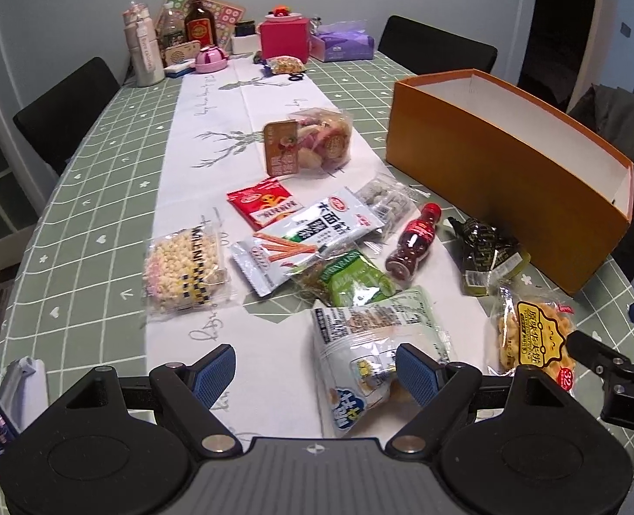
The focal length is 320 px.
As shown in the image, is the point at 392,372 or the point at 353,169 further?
the point at 353,169

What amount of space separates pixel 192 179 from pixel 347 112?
0.971 ft

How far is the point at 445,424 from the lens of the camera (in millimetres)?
64

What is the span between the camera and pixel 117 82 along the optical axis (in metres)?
0.753

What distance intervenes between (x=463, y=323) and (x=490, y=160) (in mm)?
169

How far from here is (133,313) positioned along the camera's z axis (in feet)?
0.881

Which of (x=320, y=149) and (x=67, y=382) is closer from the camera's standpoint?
(x=67, y=382)

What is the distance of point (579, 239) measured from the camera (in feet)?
0.781

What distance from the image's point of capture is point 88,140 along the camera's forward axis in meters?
0.527

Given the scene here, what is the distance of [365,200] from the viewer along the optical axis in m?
0.341

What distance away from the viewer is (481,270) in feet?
0.938

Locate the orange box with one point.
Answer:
(508,173)

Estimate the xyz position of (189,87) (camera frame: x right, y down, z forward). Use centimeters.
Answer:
(-30.5, -41.4, 66.3)

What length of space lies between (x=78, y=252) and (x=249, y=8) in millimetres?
948

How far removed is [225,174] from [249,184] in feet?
0.149

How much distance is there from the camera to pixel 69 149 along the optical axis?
569 mm

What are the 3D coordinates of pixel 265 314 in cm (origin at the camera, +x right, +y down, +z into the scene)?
(-4.3, 4.8, 27.0)

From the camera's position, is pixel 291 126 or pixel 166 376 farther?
pixel 291 126
